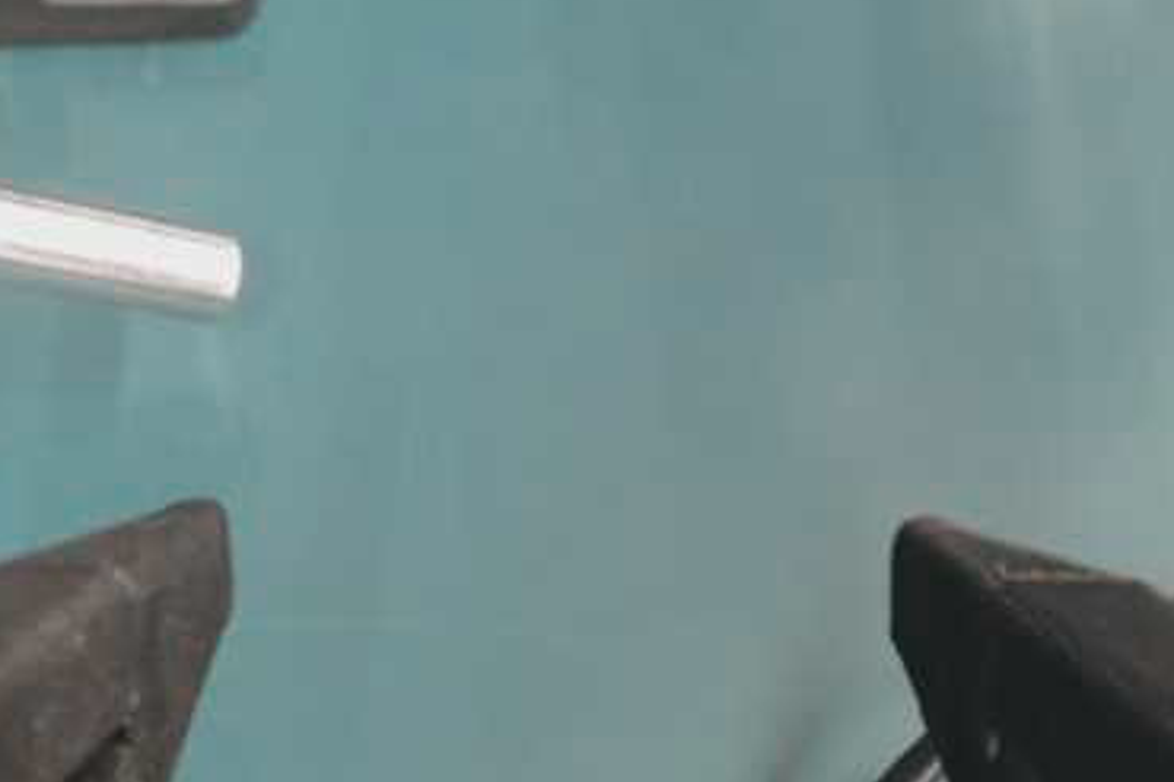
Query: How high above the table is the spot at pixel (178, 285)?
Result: 2.4 cm.
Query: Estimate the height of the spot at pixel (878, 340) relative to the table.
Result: 0.0 cm.
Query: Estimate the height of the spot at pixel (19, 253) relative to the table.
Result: 3.0 cm.
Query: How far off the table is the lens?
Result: 25.1 cm.
